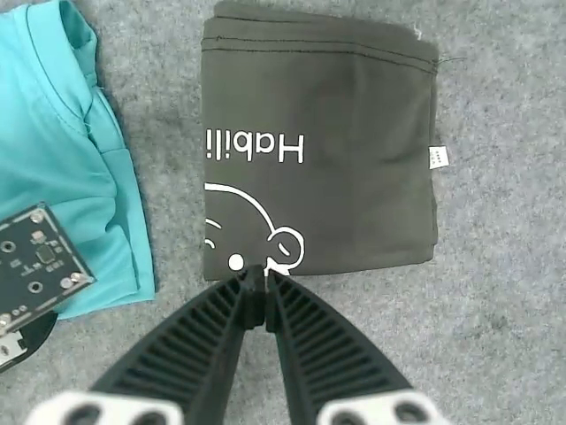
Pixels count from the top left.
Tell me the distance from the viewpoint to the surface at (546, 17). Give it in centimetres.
30 cm
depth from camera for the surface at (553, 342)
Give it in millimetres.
317 mm
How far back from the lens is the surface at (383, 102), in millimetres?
270 mm
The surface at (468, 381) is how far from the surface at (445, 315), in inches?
2 in
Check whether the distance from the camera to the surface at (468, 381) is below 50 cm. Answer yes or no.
yes
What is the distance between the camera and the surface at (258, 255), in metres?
0.27 m
